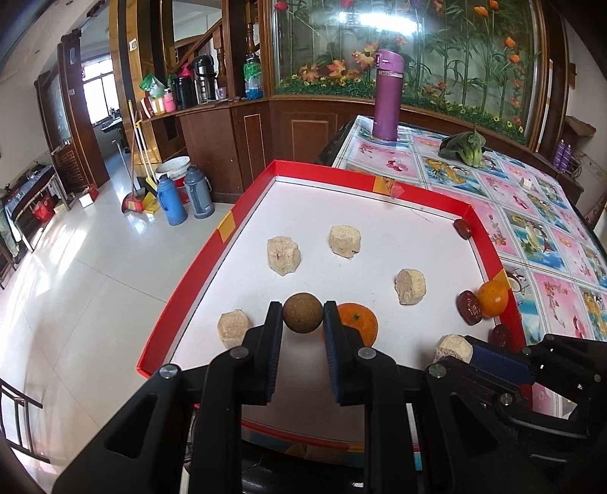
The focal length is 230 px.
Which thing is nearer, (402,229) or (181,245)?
(402,229)

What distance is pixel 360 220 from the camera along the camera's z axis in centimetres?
24.0

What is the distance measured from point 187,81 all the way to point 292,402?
1.708 metres

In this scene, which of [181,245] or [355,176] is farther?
[181,245]

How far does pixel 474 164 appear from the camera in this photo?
0.397 meters

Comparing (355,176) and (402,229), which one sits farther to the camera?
(355,176)

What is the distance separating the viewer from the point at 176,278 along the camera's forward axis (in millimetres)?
1158

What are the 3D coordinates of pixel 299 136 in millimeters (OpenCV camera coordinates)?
(-12, -717, 1342)

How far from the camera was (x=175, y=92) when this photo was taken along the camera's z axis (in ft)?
3.564

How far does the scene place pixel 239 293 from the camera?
17.2 cm

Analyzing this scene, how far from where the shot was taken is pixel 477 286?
0.180 metres

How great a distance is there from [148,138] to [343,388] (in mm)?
2081

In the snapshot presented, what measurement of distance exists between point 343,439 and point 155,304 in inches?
48.53

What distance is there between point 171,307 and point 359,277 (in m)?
0.143

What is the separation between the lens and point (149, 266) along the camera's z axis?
1222 mm

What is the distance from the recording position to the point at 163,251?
1.315 meters

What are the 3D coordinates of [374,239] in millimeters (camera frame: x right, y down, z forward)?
(71, -11, 219)
